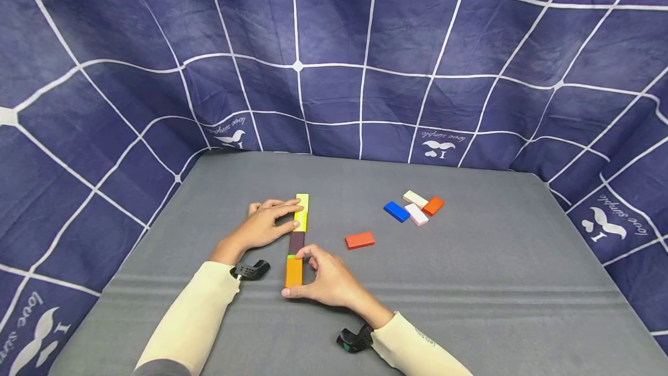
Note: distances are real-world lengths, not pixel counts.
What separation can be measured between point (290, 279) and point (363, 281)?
0.480 ft

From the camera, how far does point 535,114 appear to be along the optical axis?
0.581 metres

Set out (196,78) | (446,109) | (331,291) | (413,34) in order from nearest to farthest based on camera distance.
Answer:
(331,291) → (413,34) → (196,78) → (446,109)

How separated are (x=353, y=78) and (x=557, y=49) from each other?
400 mm

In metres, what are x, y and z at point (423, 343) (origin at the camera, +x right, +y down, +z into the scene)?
(0.130, 0.249, 0.367)

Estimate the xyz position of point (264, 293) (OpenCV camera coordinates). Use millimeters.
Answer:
(-128, 219, 486)

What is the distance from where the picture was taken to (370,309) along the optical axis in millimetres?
388

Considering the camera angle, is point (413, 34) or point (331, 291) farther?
point (413, 34)

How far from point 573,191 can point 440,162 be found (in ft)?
1.124

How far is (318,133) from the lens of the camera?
2.323 ft

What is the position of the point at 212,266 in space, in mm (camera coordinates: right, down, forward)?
(-212, 151, 457)

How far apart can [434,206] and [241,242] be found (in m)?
0.455

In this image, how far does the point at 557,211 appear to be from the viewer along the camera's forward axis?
2.124 ft

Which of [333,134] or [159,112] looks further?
[333,134]

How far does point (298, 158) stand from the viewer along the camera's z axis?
2.520ft

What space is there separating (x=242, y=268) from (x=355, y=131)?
0.466 meters

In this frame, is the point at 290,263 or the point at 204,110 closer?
the point at 290,263

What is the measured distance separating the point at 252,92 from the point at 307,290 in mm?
529

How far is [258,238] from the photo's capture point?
0.518m

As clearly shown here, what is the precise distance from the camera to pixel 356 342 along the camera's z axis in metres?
0.399

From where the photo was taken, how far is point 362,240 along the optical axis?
1.820 feet

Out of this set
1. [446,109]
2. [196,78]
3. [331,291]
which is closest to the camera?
[331,291]

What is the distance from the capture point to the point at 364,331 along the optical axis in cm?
40.3
